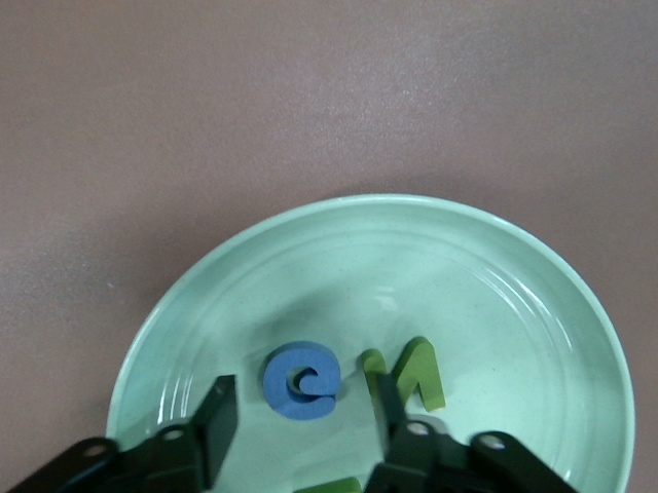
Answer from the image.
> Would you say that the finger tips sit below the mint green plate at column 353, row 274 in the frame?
yes
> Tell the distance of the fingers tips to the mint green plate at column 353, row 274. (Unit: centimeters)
around 5.3 cm
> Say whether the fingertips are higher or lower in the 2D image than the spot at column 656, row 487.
higher
